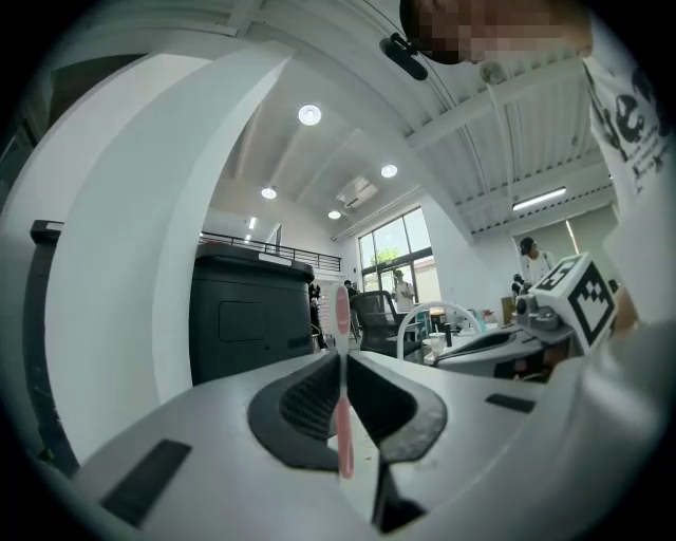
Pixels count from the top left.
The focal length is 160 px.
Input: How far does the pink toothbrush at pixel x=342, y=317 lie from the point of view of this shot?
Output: Approximately 98 millimeters.
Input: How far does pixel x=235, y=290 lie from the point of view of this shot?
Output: Approximately 455 millimeters.
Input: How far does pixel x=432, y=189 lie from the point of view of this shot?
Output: Approximately 1930 millimeters.
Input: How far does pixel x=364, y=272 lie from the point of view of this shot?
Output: Approximately 6951 millimeters.
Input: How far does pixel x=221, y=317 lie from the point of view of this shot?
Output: Approximately 403 millimeters.
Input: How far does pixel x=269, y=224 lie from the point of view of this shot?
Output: Approximately 6020 millimeters.
